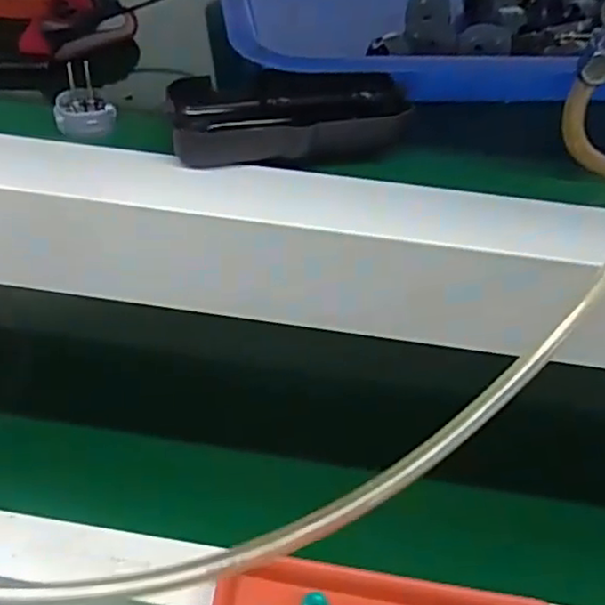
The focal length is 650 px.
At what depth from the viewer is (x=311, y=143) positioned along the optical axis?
0.296 metres

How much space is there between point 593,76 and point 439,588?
0.350 meters

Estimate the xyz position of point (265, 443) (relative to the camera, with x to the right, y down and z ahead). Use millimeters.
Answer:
(-54, 192, 860)

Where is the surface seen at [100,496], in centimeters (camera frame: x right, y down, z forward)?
(-18.7, 17.8, 56.5)

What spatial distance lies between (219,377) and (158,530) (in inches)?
12.09

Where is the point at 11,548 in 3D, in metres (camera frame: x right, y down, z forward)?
(-0.220, 0.185, 0.457)

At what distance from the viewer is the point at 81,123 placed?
313 millimetres

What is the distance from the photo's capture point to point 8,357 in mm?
801

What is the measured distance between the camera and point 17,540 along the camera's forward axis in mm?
460

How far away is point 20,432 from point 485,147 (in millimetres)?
444

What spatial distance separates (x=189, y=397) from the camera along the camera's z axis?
862mm

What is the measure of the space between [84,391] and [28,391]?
0.071 m

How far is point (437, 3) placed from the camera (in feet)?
1.286

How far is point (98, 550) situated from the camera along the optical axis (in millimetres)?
456

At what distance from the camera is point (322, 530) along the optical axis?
0.750 feet

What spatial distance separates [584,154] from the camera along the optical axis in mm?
300
